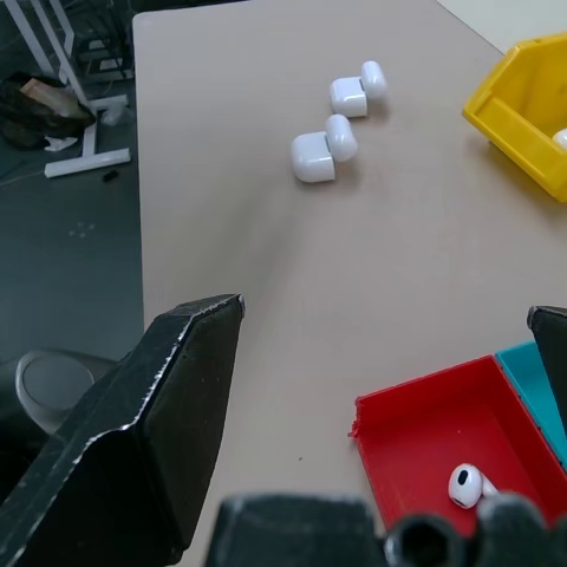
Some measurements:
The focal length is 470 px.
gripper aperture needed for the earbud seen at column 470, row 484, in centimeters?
Best guess: 1.7 cm.
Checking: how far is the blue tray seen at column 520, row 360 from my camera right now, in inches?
9.1 in.
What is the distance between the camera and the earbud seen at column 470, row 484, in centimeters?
It's 20.1 cm away.
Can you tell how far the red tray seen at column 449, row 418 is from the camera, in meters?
0.230 m from the camera.
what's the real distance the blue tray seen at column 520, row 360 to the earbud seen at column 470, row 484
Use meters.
Close to 0.065 m.
